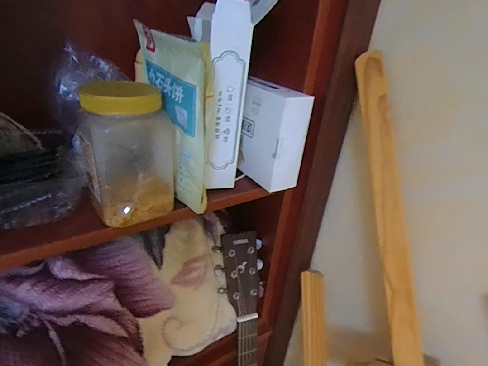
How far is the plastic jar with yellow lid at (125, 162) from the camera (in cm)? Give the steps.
Opposite edges: (112, 80), (144, 222)
Physical size: about 18.6 cm
Size in pixels = sqrt((144 - 112)^2 + (222 - 80)^2) = 146 px
Focal length: about 310 px
Depth = focal length * physical size / size in pixels = 310 * 18.6 / 146 = 39.5 cm
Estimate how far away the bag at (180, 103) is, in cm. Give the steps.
Opposite edges: (165, 33), (202, 214)
Physical size: about 24.8 cm
Size in pixels = sqrt((202 - 165)^2 + (214 - 33)^2) = 185 px
Depth = focal length * physical size / size in pixels = 310 * 24.8 / 185 = 41.6 cm
